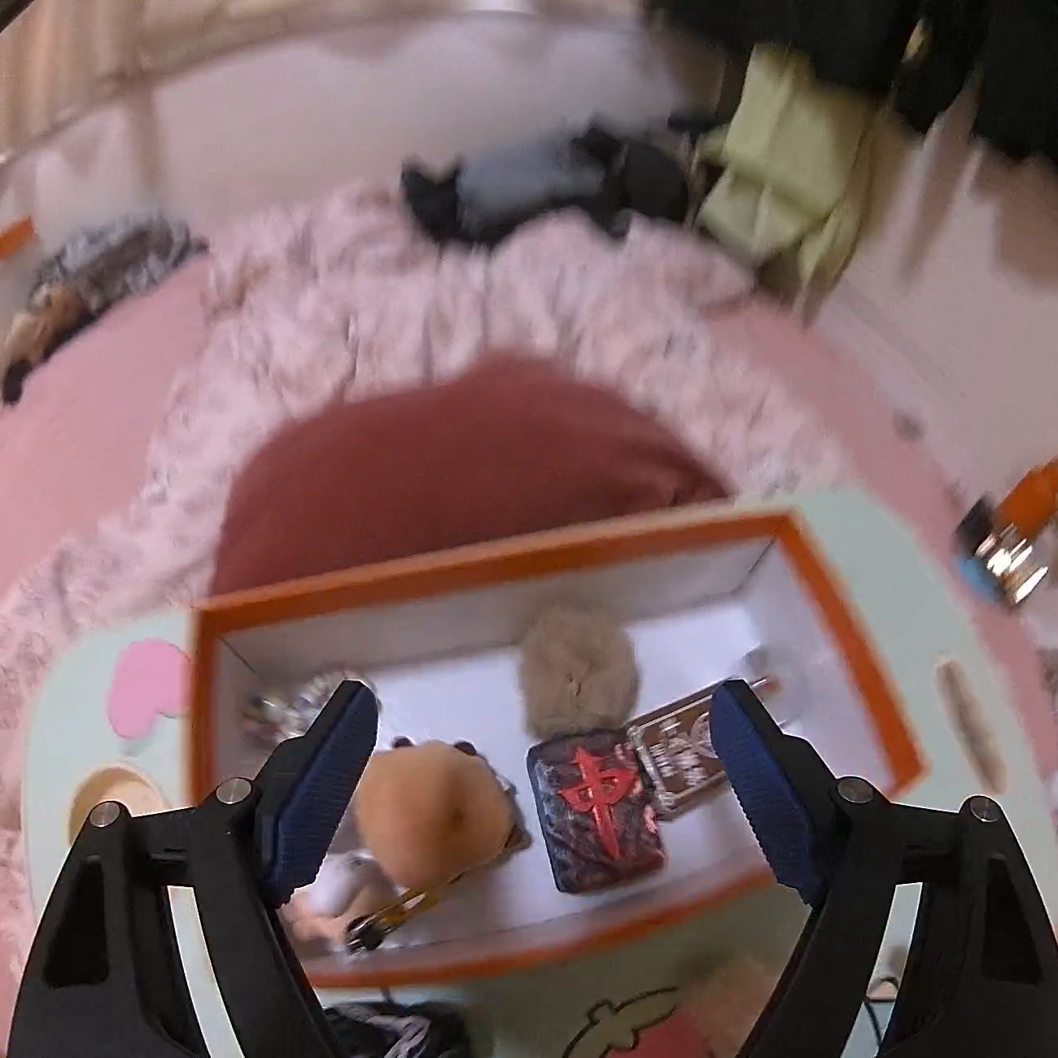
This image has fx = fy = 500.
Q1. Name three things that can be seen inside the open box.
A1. fluffy pom, dark pouch, brown tin

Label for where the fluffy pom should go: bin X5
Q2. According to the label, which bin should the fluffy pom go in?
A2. X5

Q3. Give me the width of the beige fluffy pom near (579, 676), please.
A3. approx. 4.4 centimeters

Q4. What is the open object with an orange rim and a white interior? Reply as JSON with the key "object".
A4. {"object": "box"}

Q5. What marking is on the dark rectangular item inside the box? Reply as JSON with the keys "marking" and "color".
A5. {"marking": "Chinese character", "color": "red"}

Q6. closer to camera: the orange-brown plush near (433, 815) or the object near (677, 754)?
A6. the orange-brown plush

